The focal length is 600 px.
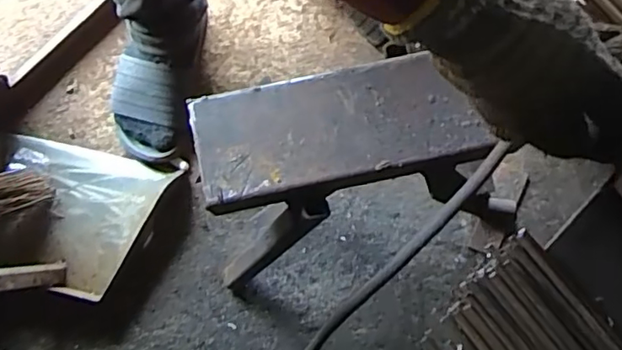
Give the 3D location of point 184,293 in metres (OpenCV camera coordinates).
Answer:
(-0.165, 0.154, 0.772)

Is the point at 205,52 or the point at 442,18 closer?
the point at 442,18

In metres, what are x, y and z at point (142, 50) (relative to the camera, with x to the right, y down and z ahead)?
(-0.215, -0.158, 0.755)

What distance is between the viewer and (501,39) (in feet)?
1.02

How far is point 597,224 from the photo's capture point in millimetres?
379

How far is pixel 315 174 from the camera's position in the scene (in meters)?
0.50

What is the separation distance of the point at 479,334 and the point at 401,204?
1.461ft

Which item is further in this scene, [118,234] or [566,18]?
[118,234]

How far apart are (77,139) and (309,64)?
1.094 feet

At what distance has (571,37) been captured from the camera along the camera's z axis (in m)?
0.31

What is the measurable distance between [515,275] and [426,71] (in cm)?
22.4

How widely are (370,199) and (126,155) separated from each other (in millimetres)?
335

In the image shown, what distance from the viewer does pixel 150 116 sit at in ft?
2.52

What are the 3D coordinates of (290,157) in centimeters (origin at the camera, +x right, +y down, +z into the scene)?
(-1.7, -1.5, 50.2)

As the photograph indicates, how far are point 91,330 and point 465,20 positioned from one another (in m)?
0.66

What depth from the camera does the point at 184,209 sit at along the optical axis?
784 millimetres

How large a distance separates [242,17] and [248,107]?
37.1cm

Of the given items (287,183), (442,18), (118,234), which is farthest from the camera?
(118,234)

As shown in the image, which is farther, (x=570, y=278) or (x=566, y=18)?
(x=570, y=278)

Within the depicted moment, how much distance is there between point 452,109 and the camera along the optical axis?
0.51 m

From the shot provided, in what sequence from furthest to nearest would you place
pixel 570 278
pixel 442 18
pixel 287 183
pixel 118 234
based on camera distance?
pixel 118 234
pixel 287 183
pixel 570 278
pixel 442 18

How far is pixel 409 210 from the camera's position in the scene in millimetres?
788

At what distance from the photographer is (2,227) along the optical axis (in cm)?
74.6
